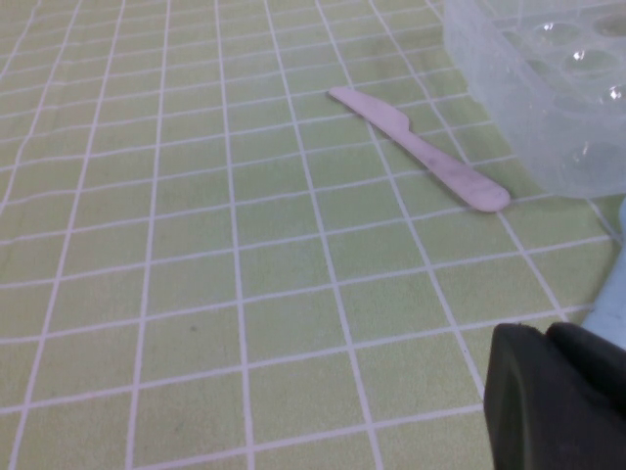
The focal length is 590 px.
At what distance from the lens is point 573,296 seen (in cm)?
28.3

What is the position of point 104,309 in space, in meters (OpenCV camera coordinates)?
(-0.111, 0.036, 0.315)

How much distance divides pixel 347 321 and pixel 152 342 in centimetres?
9.7

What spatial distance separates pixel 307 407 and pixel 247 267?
0.095m

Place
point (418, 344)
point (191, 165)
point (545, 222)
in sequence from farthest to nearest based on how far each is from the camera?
point (191, 165) → point (545, 222) → point (418, 344)

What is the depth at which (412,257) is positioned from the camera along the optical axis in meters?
0.316

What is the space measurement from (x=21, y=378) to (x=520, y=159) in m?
0.298

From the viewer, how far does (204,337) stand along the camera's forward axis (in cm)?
29.3

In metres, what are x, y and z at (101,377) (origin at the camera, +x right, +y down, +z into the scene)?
(-0.101, 0.065, 0.283)

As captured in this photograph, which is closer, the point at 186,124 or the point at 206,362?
the point at 206,362

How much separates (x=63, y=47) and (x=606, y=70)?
47.4 cm

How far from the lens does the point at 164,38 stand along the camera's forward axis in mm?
561

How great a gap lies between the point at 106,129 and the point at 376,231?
236mm

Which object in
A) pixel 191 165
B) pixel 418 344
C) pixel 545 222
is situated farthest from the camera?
pixel 191 165

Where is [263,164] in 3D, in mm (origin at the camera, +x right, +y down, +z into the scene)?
(-34, -51, 394)

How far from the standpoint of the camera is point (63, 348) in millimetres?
299

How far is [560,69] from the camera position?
44.1 cm

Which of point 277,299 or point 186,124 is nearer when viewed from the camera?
point 277,299

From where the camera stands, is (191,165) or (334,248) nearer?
(334,248)

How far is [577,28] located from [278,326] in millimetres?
359

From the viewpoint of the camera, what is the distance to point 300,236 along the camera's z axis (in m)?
0.339

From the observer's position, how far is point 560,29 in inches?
18.91

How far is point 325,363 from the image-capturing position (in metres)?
0.272
